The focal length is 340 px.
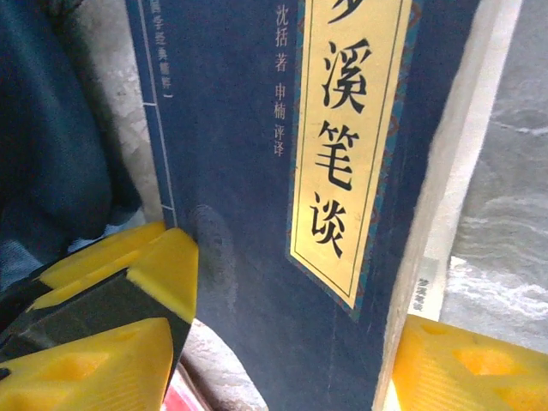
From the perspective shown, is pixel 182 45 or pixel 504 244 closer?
pixel 504 244

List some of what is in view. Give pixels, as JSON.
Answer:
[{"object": "gold title label", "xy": [351, 145]}]

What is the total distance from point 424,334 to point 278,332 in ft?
0.237

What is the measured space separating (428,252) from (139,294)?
10.4 centimetres

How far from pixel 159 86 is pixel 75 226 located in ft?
0.289

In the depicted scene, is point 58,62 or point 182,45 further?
point 58,62

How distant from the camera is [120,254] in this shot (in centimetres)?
15.5

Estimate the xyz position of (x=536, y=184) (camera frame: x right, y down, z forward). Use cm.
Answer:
(6.9, -0.6, 8.7)

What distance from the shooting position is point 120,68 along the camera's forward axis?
15.5 cm

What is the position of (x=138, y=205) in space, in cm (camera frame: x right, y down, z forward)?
(-7.6, 0.0, 18.7)

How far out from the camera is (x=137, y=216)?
19.6 cm

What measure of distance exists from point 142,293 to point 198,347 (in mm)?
111

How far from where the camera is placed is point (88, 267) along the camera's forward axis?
149 millimetres

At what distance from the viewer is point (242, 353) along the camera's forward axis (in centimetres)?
17.4

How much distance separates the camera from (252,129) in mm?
110

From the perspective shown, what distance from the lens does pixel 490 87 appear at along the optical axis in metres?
0.085

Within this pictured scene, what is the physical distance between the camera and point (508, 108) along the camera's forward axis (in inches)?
3.33

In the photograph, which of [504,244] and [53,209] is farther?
[53,209]
